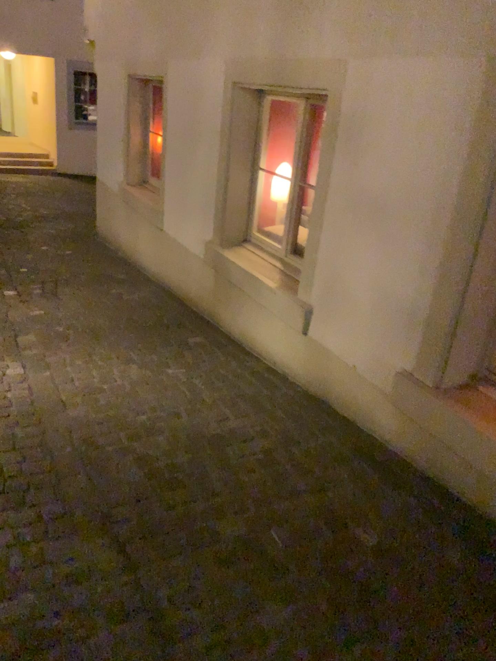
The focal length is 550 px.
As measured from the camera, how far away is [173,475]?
2156mm

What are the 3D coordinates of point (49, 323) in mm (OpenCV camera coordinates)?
(-1372, -4, 3818)

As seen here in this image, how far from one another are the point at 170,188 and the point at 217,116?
1.03 meters

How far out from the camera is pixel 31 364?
3150 millimetres

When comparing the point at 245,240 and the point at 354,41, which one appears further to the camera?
the point at 245,240

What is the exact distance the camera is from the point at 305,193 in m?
3.24

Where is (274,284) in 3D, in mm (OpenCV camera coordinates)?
(151, -221, 3105)

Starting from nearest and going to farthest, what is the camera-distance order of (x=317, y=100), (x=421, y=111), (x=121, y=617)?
(x=121, y=617)
(x=421, y=111)
(x=317, y=100)

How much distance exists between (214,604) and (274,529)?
361mm

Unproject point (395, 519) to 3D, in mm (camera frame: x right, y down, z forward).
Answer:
(519, 685, 1927)

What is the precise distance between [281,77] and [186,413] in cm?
183

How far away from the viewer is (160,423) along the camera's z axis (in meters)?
2.55

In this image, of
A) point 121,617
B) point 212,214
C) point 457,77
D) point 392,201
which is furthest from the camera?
point 212,214

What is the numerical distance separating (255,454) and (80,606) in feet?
3.13

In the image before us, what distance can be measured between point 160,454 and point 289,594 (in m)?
0.88

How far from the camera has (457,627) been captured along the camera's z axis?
1.52 metres

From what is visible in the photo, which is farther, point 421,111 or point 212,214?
point 212,214

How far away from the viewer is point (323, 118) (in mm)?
2684

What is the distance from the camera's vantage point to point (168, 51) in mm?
4359

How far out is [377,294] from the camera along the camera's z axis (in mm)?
2396

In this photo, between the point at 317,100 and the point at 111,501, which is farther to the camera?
the point at 317,100

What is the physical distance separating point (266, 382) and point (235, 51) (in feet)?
6.65

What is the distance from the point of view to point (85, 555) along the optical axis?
172 cm
